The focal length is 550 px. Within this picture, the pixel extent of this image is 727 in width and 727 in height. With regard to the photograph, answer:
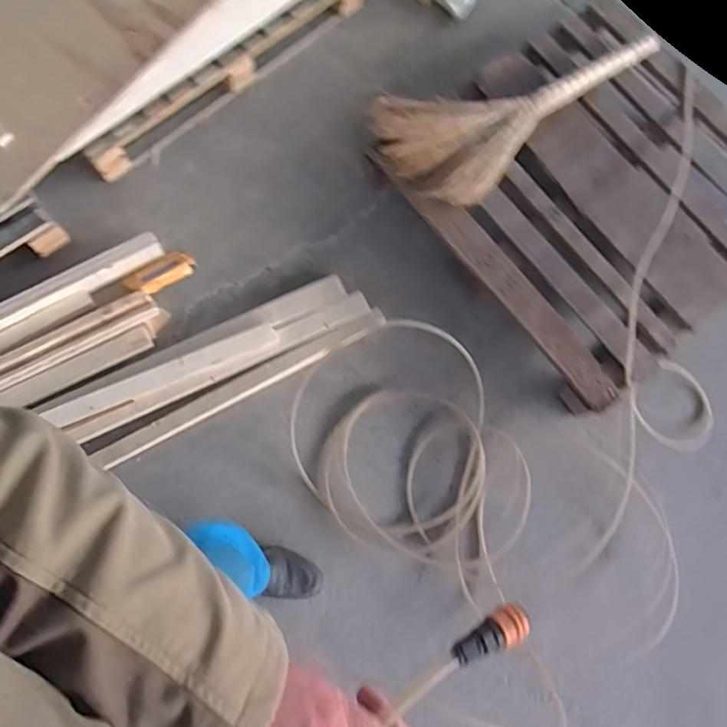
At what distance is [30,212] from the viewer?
133.8cm

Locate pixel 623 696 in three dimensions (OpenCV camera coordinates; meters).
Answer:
(0.553, 0.710, 1.167)

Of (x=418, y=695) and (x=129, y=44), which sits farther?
(x=129, y=44)

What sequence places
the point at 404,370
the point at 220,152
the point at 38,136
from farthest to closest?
1. the point at 220,152
2. the point at 404,370
3. the point at 38,136

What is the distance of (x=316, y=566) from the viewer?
124.6 cm

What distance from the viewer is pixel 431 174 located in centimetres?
138.9

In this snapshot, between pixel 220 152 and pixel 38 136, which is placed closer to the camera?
pixel 38 136

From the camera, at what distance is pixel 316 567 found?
48.09 inches

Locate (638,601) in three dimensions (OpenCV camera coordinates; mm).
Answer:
(587, 508, 1169)

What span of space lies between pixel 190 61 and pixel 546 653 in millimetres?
1726

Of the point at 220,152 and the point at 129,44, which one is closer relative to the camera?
the point at 129,44

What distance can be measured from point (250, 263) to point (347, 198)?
0.324 meters

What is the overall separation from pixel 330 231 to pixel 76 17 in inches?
28.15

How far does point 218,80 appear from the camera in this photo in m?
1.535

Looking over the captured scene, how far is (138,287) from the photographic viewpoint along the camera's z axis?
1.381m

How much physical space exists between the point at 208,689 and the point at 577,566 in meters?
1.064

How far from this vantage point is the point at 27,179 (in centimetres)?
103.7

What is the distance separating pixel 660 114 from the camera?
1468 mm

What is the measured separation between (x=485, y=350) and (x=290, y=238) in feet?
1.975

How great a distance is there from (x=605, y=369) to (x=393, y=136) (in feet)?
2.582

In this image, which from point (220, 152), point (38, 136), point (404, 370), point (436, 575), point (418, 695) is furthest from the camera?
point (220, 152)

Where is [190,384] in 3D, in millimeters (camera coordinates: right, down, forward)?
(-414, 51, 1312)

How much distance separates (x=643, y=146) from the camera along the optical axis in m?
1.445
